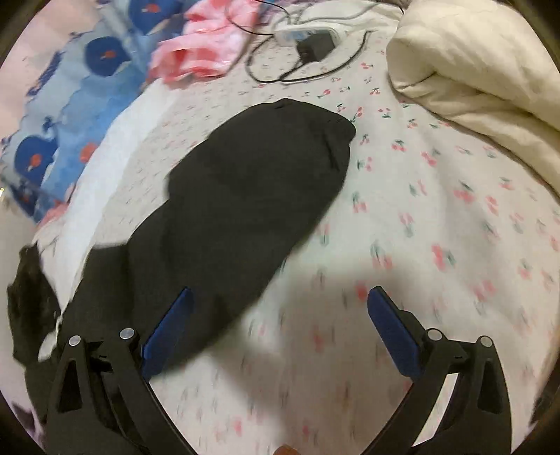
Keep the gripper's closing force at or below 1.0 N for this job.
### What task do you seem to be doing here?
I seem to be reaching for a piece of clothing on a bed, perhaps to tidy or fold it.

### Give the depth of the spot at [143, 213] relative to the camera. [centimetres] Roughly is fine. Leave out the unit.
28

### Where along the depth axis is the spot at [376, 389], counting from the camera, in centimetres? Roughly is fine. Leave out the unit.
9

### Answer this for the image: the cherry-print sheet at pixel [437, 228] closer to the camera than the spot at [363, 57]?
Yes.

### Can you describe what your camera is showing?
My camera shows a dark garment lying on a pale sheet with a small reddish print, with a cable, a pink cloth, a blue patterned cloth and a cream fabric around it, and my gripper's fingers at the bottom.

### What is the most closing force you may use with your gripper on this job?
I may use a closing force of at most 1.0 N.

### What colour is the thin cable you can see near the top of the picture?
Black

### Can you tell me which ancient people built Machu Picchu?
Machu Picchu was built by the Inca.

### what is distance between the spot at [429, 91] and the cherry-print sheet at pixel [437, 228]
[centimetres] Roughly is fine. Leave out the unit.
13

